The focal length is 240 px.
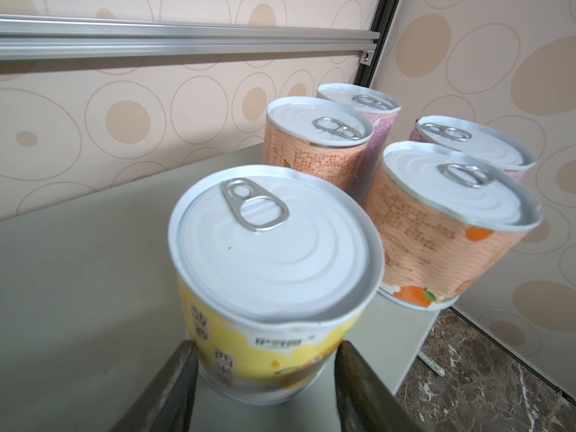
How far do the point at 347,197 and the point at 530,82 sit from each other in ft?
1.821

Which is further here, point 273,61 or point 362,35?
point 362,35

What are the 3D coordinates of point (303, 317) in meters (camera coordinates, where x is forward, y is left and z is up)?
(0.065, -0.004, -0.025)

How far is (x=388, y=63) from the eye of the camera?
1.919 feet

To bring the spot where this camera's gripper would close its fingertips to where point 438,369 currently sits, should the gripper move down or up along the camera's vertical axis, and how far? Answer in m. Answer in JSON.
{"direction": "down", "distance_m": 0.218}

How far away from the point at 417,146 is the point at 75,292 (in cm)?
21.1

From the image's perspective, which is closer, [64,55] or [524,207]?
[524,207]

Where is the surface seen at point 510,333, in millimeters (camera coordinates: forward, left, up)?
(606, -504, -251)

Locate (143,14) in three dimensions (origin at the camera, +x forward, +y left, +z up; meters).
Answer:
(0.269, 0.171, 0.222)

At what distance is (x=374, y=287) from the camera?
0.075 m

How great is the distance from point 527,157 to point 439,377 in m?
0.455

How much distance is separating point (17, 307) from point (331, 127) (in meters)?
0.194

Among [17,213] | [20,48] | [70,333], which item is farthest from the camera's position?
[17,213]

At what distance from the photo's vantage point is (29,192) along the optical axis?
0.918 feet

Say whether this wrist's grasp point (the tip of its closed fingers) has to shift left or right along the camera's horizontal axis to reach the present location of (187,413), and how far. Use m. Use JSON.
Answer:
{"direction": "left", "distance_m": 0.025}

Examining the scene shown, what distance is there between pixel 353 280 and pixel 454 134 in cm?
17.4

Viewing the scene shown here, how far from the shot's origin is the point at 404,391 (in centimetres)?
45.2

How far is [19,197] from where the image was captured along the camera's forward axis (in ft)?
0.901

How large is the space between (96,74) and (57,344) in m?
0.301

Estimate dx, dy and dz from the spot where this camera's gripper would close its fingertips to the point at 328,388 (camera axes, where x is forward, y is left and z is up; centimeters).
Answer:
(1.5, -2.7, -2.0)

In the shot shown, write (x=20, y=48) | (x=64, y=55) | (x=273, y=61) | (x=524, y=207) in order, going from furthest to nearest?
(x=273, y=61) > (x=64, y=55) > (x=20, y=48) > (x=524, y=207)

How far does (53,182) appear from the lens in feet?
0.960

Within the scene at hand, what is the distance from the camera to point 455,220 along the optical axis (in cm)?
11.3

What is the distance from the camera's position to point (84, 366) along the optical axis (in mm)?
94

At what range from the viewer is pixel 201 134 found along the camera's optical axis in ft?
1.347

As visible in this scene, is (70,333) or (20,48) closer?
(70,333)

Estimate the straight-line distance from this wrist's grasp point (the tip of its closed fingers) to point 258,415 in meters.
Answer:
0.024
